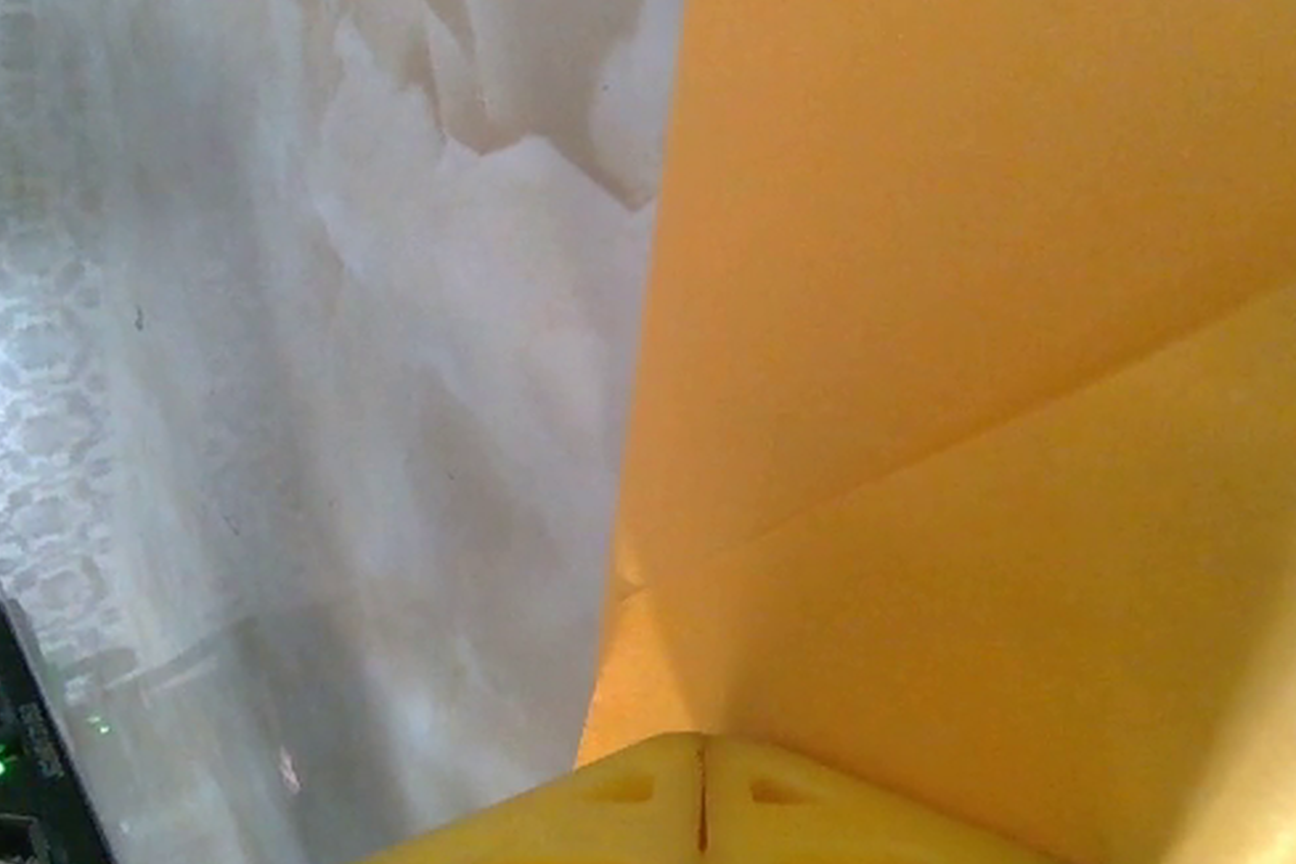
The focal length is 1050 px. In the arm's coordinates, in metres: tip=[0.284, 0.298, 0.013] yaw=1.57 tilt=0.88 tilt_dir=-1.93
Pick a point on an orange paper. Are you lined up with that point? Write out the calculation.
Orange paper: at (1090, 470)
Where the gripper would land if lowered straight down: (740, 775)
Offset right in the picture ≈ 0.033 m
Offset up in the picture ≈ 0.035 m
Picture right, in the arm's axes = (cos(yaw), sin(yaw)) = (cos(1.57), sin(1.57)) = (0.001, 1.000)
Picture up, in the arm's axes = (-sin(yaw), cos(yaw)) = (-1.000, 0.001)
Move = offset right × picture right + offset up × picture up = 0.033 × (0.001, 1.000) + 0.035 × (-1.000, 0.001) = (-0.035, 0.033) m
New position = tip + move = (0.284, 0.298) + (-0.035, 0.033) = (0.249, 0.331) m
Distance to move = √((-0.035)² + 0.033²) = 0.048 m
Lined up (within 0.02 m)? 0.048 ≥ 0.02, so no
